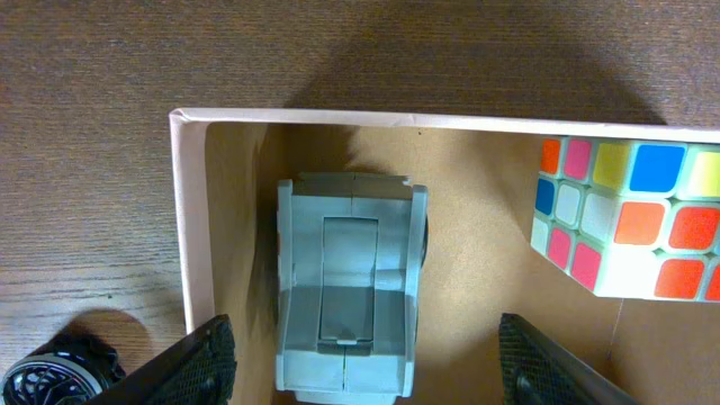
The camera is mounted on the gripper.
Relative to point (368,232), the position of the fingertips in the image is lower.
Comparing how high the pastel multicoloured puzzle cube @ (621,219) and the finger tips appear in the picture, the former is higher.
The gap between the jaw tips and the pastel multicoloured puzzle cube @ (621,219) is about 0.103 meters.
